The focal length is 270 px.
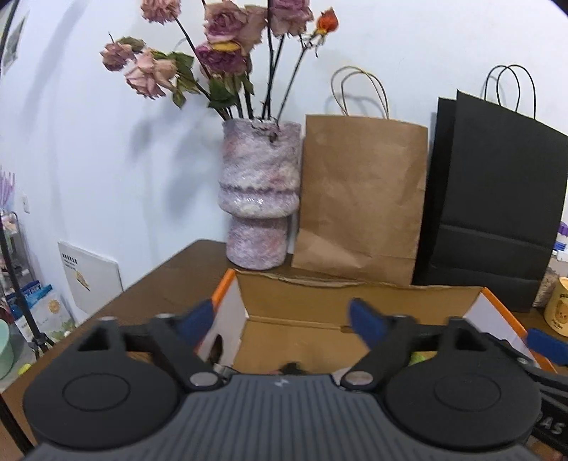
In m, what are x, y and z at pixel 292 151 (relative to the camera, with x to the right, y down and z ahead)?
(0.015, -0.132, 0.395)

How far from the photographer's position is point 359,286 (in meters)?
0.29

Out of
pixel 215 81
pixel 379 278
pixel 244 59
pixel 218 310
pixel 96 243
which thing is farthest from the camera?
pixel 96 243

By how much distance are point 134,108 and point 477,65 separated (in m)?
0.78

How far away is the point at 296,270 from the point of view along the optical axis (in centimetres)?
45.6

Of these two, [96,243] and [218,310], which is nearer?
[218,310]

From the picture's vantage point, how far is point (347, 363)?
10.30 inches

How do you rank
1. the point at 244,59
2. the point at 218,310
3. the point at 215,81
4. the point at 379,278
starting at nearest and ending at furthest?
the point at 218,310 → the point at 244,59 → the point at 215,81 → the point at 379,278

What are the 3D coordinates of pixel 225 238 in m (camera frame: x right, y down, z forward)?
(-0.127, 0.003, 0.583)

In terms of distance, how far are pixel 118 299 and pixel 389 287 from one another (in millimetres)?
370

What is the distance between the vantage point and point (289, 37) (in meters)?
0.40

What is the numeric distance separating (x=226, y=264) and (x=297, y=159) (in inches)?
8.64

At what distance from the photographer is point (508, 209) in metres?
0.30

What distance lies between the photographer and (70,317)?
0.99 metres

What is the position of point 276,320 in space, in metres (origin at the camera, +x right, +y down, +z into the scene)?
(-0.008, 0.104, 0.316)

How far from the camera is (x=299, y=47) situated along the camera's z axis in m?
0.40

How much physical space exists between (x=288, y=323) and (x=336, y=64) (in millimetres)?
436

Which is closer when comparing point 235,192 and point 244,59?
point 244,59

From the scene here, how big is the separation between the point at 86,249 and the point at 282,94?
0.84m

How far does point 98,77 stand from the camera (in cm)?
53.3

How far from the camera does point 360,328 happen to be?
0.12 metres

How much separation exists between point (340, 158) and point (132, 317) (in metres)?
0.39

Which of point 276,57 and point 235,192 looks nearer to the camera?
point 276,57
